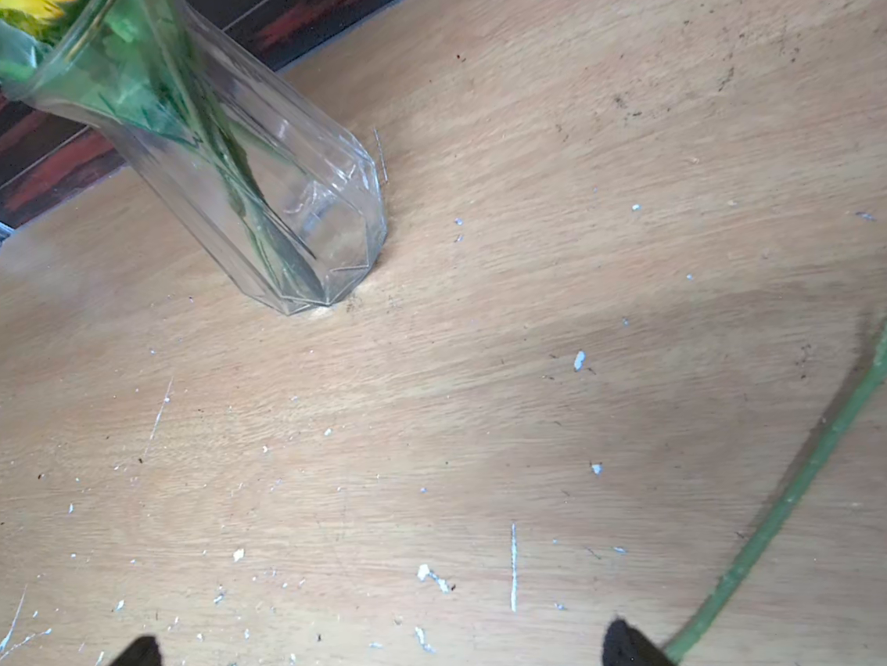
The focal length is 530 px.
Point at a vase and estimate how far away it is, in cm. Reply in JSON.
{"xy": [262, 174], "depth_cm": 27.3}
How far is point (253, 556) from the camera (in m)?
0.294
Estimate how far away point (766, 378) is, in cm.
19.3
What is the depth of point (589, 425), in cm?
22.1
